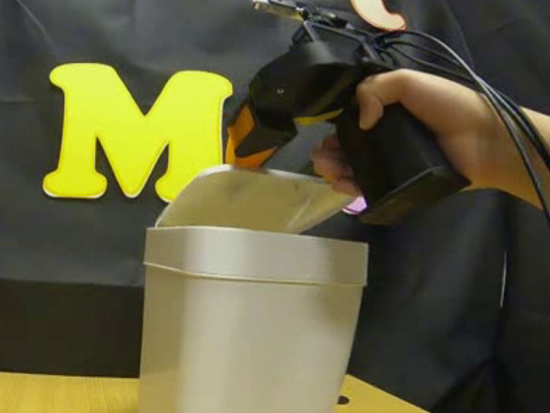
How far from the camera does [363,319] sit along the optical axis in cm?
89.2

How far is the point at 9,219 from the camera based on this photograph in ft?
2.105

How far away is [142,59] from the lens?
2.648 feet

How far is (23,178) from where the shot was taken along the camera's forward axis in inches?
26.38

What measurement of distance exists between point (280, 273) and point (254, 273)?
0.92 inches

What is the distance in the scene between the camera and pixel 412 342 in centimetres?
93.5

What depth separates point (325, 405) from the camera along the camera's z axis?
384 millimetres

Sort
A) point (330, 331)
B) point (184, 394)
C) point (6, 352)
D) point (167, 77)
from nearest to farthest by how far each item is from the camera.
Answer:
point (184, 394) → point (330, 331) → point (6, 352) → point (167, 77)

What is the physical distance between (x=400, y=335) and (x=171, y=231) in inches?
27.81

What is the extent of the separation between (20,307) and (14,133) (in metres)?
0.351

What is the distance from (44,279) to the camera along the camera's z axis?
63.8cm

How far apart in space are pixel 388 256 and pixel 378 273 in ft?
0.150

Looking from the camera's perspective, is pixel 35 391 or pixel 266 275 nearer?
pixel 266 275

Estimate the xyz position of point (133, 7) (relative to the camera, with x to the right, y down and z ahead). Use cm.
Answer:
(-23.5, -48.2, 83.4)

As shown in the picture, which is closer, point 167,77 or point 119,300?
point 119,300

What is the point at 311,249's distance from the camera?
37.2 cm

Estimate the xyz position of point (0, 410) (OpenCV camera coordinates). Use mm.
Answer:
(-321, 285, 416)

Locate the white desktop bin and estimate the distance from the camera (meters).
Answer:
(247,377), 0.342 meters
